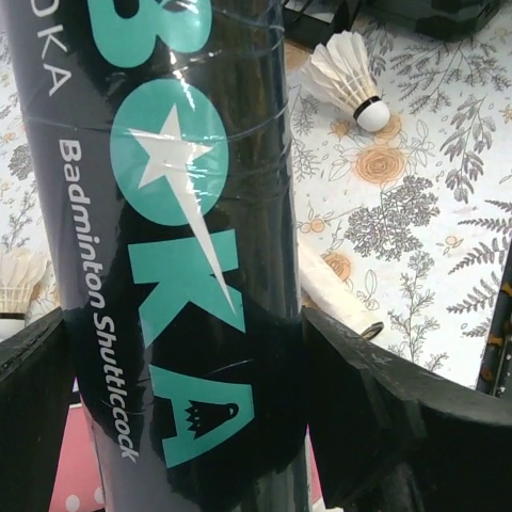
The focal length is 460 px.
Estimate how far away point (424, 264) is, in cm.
34.8
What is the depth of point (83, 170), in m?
0.094
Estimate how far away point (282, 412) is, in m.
0.118
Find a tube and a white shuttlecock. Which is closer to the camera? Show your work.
Tube: pixel (150, 75), depth ≈ 8.5 cm
White shuttlecock: pixel (336, 75), depth ≈ 39.8 cm
Compare the depths: 8.5 < 39.8
Answer: tube
